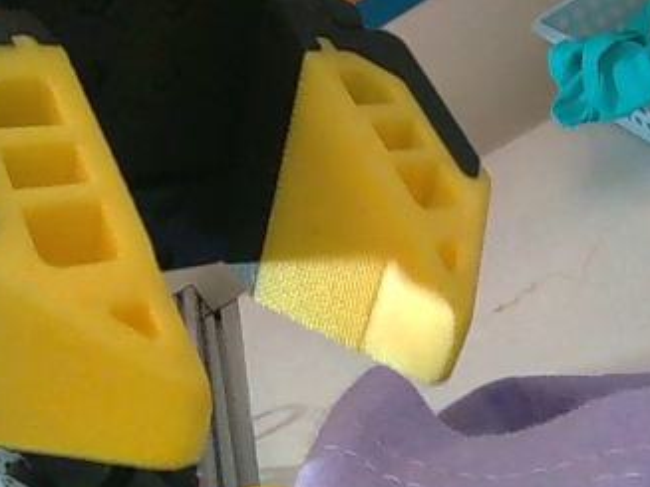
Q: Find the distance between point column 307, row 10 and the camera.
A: 15.4cm
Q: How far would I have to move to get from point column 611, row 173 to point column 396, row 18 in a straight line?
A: 24.0cm
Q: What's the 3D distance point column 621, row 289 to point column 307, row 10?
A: 39.2cm
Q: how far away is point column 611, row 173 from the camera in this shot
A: 58.9cm
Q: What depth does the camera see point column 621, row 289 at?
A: 49.1cm
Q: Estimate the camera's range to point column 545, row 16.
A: 65.4cm
